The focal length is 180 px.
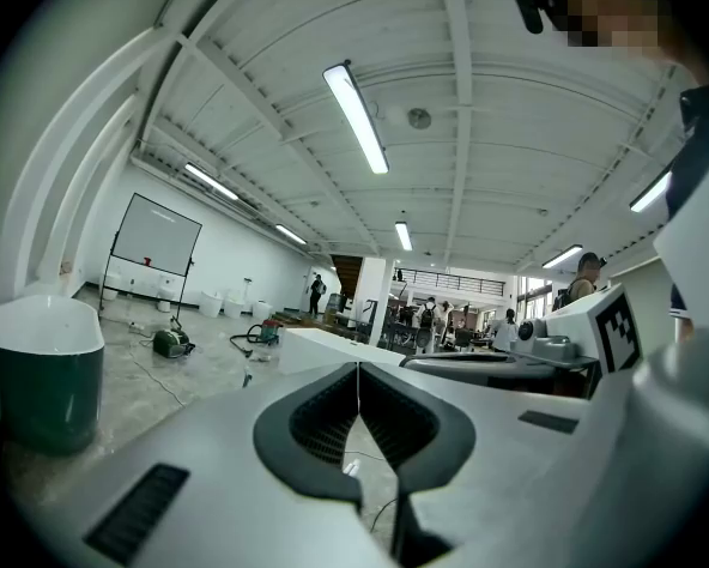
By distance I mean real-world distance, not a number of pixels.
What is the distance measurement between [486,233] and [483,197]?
1.202 metres

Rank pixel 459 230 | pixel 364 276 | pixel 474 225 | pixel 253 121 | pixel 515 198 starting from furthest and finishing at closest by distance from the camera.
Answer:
pixel 364 276 > pixel 459 230 > pixel 474 225 > pixel 515 198 > pixel 253 121

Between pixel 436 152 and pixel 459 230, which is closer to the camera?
pixel 436 152

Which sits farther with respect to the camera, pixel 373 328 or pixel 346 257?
pixel 346 257

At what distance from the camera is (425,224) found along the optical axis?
11.407 ft

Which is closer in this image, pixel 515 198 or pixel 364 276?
pixel 515 198

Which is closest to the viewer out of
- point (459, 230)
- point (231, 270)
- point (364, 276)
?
point (459, 230)

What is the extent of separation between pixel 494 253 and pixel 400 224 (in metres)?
2.814

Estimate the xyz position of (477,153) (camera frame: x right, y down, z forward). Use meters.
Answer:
(1.399, -1.472, 1.531)

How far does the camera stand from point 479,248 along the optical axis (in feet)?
12.538

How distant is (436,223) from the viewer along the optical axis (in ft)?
10.924

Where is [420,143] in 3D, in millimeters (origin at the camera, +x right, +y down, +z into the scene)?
(753, -1598, 1655)

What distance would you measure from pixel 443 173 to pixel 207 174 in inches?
153.86

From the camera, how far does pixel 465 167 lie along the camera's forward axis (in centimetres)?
158.8

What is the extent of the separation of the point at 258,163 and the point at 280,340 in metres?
3.474

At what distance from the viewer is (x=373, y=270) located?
6217mm

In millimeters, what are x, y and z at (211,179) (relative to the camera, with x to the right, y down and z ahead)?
(-2634, -1880, 2513)

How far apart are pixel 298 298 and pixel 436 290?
20.900 ft

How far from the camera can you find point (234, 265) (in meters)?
4.644

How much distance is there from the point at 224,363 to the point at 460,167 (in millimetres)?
3663

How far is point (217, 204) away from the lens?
11.599ft

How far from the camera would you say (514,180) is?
1.653 meters

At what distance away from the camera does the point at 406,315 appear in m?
5.667
